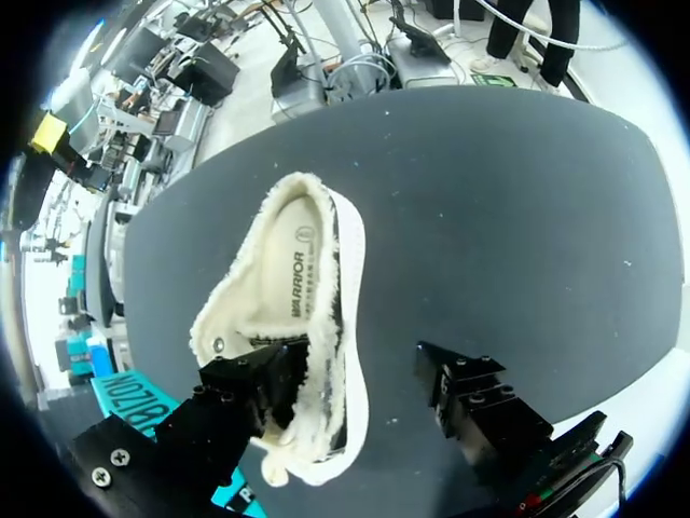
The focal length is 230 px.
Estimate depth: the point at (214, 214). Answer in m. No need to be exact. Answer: 0.24 m
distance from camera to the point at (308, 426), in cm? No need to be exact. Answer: 10 cm
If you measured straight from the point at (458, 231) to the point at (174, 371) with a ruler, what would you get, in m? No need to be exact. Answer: 0.45 m
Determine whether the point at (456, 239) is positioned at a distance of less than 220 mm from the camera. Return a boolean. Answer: True
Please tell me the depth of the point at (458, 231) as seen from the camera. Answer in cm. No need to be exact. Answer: 16 cm
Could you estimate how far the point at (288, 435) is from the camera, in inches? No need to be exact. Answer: 4 in
